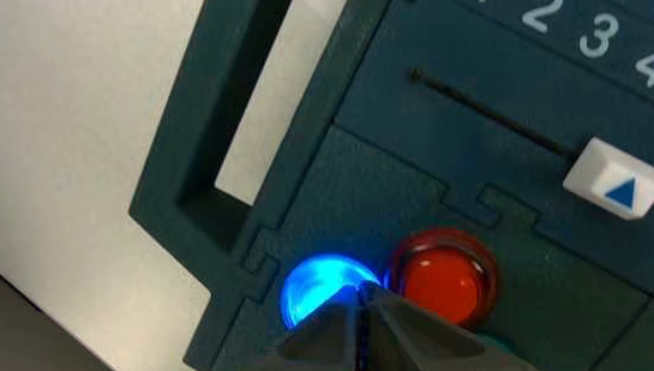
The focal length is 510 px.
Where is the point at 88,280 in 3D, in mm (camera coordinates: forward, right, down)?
(283, -133, 53)

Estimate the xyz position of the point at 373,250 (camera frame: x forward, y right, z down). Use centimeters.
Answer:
(15.0, 1.4, 1.9)

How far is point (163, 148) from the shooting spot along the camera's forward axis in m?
0.157

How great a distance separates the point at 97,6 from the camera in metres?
0.243

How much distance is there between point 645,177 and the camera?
4.54 inches

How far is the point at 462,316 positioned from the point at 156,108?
17.8 centimetres

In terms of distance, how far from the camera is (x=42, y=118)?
0.264m

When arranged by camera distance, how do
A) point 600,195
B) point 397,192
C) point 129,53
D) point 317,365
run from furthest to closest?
point 129,53, point 397,192, point 600,195, point 317,365

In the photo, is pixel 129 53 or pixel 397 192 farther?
pixel 129 53

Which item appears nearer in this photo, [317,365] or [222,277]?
[317,365]

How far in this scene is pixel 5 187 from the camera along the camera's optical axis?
280 mm

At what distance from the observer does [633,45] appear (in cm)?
12.2

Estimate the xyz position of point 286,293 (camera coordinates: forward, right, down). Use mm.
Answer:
(156, -12, 33)

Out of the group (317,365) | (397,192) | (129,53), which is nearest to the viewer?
(317,365)

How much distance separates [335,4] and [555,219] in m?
0.133

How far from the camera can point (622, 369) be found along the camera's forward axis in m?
0.141

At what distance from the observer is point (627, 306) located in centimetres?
13.7

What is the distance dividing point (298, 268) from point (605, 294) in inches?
3.42

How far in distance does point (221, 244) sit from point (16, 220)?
0.186 meters

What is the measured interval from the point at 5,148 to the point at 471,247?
25.3cm

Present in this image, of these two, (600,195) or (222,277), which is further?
(222,277)

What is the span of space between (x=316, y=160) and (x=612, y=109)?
7.8 cm

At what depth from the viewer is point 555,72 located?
127 mm
